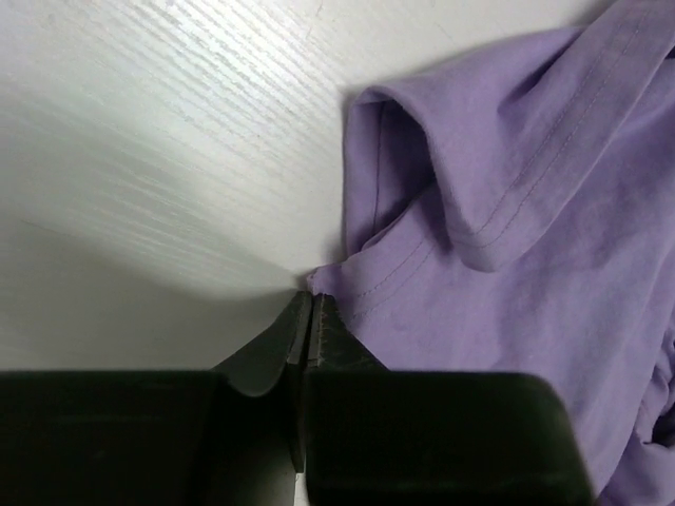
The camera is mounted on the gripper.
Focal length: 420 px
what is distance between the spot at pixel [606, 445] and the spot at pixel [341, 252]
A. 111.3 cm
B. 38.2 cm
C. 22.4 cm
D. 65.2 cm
C
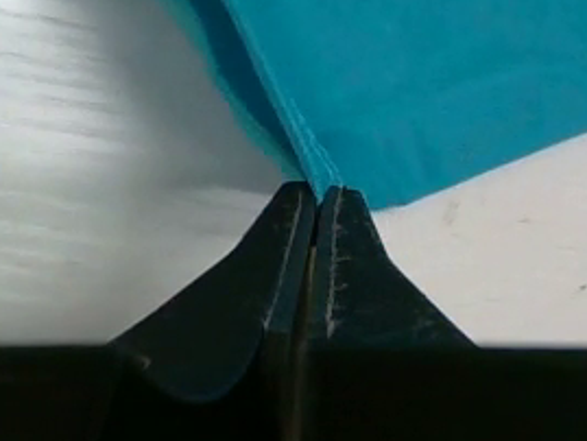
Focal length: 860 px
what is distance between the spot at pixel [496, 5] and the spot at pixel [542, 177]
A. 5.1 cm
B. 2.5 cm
A
